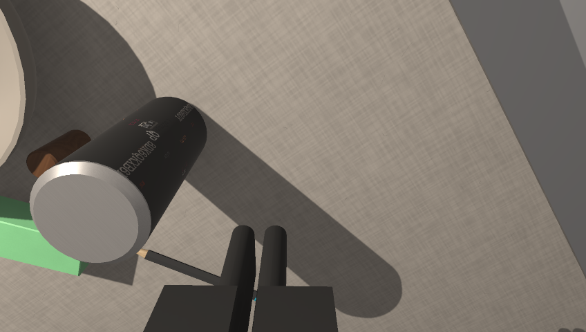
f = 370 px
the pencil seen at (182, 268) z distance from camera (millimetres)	329
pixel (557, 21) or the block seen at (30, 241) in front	block seen at (30, 241)
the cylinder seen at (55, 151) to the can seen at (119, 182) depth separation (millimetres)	91
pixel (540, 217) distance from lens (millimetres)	321
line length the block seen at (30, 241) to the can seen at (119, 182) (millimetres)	191
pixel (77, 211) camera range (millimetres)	162
